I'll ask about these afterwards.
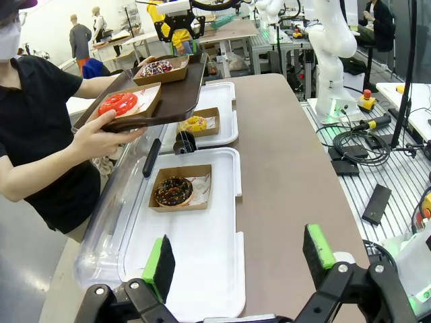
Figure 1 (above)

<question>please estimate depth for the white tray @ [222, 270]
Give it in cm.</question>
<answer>42.8</answer>
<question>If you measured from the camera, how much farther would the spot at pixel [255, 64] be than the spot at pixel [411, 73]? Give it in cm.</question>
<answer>184.1</answer>
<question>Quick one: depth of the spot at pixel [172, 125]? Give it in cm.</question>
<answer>82.7</answer>
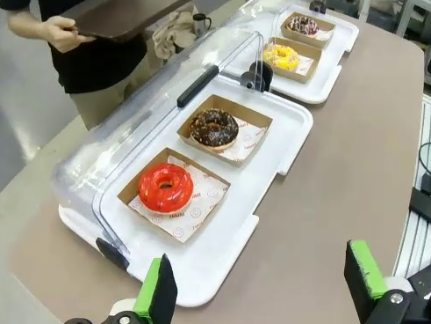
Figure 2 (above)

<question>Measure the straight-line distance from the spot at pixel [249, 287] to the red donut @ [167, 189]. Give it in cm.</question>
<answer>21.1</answer>
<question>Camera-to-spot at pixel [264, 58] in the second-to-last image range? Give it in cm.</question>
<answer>332.9</answer>
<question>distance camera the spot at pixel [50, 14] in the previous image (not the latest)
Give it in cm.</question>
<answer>310.8</answer>
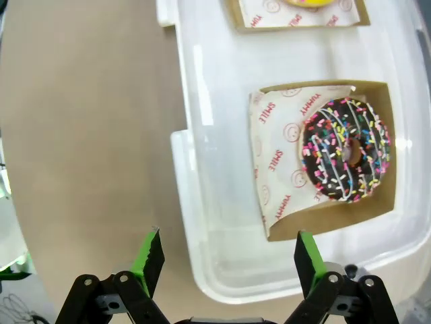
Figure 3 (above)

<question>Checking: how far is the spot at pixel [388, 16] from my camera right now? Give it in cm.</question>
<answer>20.0</answer>
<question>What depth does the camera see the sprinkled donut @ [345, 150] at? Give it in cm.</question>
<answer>19.3</answer>
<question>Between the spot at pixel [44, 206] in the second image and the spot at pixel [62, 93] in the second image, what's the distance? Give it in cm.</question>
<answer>178.3</answer>
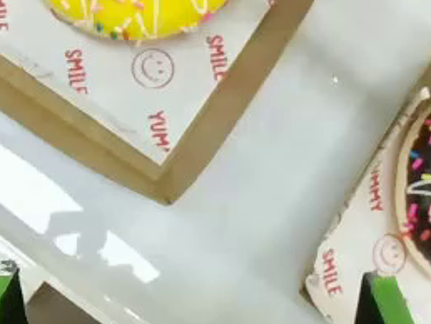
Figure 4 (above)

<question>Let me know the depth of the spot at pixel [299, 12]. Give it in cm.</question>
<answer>24.1</answer>
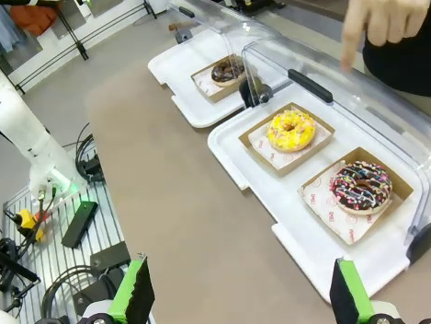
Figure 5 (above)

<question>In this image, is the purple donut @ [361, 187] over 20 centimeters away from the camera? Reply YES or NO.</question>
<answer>YES</answer>
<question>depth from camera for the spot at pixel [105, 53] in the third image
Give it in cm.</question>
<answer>21.6</answer>
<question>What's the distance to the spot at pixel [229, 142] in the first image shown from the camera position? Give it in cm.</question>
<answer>69.7</answer>
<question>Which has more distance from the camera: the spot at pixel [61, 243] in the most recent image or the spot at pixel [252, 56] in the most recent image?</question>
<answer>spot at pixel [61, 243] in the most recent image</answer>
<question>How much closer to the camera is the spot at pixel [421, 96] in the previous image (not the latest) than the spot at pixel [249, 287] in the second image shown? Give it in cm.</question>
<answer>20.9</answer>
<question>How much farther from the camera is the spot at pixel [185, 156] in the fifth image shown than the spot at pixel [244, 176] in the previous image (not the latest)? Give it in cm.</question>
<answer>47.1</answer>
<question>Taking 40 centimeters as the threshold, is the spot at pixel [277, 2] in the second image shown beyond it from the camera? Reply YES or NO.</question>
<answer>YES</answer>
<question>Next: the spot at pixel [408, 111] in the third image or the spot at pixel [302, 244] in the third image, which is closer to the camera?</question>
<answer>spot at pixel [302, 244] in the third image</answer>
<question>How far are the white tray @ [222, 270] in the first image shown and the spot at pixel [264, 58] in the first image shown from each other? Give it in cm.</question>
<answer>347.5</answer>
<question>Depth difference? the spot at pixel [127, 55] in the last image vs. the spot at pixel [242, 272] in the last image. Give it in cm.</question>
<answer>280.6</answer>
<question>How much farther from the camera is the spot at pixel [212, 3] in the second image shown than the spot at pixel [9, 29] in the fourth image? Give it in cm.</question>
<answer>243.4</answer>
